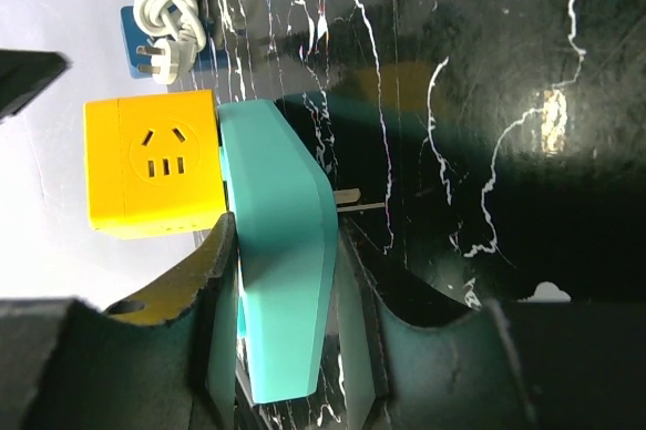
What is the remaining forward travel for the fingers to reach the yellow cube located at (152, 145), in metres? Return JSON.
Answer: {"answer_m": 0.051}
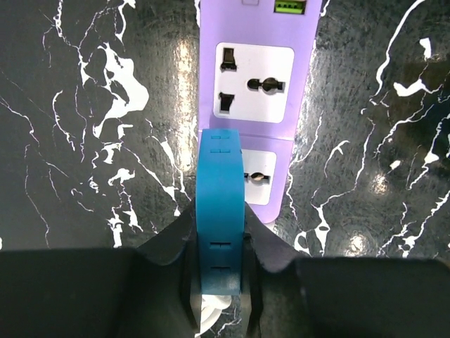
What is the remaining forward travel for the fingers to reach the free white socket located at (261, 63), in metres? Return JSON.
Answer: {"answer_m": 0.028}
